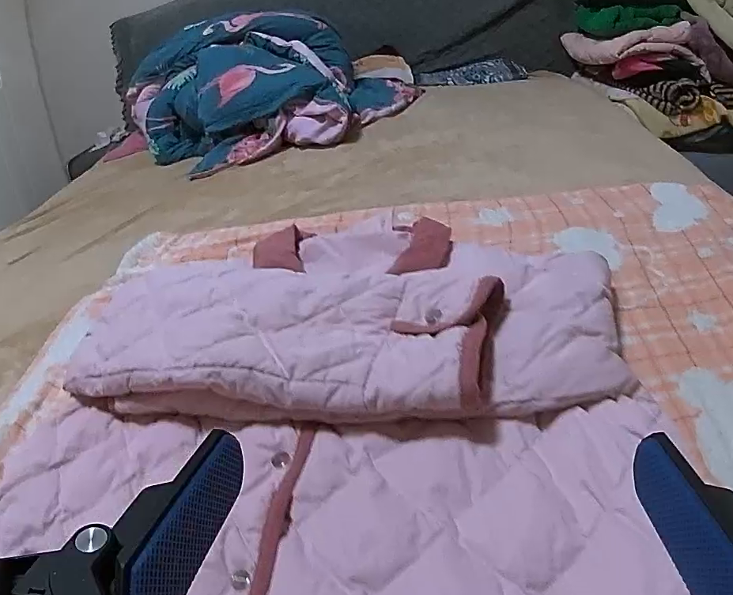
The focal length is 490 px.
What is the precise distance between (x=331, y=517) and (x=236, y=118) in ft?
3.709

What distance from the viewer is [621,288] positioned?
467mm

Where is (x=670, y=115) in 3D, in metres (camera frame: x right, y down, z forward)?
(0.946, -0.593, 1.241)

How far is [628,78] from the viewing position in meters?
1.314

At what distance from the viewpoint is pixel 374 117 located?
131.4 cm

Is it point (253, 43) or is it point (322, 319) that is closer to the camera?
point (322, 319)

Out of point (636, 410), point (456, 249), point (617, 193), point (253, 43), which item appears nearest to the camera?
point (636, 410)

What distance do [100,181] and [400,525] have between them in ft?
5.344

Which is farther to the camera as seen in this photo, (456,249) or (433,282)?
(456,249)

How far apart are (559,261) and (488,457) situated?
0.731 feet

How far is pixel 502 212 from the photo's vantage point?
679 millimetres

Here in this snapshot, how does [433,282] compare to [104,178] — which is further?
[104,178]

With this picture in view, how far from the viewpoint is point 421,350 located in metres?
0.341

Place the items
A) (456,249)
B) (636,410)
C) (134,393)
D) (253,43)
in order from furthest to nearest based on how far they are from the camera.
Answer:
(253,43) > (456,249) > (134,393) > (636,410)

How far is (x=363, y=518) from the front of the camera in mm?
272

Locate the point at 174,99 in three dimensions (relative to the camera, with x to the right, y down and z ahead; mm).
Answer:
(-645, -636, 1402)

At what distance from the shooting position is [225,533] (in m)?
0.275

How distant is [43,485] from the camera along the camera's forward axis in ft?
1.060

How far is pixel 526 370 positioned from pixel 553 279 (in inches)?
4.44

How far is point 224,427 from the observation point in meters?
0.370

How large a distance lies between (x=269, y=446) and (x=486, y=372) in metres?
0.168

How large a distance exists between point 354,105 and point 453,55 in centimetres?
73.9

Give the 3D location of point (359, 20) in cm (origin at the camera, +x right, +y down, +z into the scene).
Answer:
(-6.6, -115.1, 179.4)
